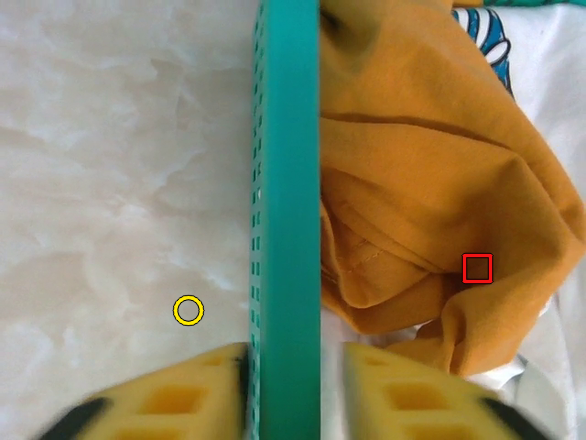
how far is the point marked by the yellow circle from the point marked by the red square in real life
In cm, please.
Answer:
14
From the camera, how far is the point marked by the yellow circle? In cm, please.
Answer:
17
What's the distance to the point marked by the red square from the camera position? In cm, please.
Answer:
17
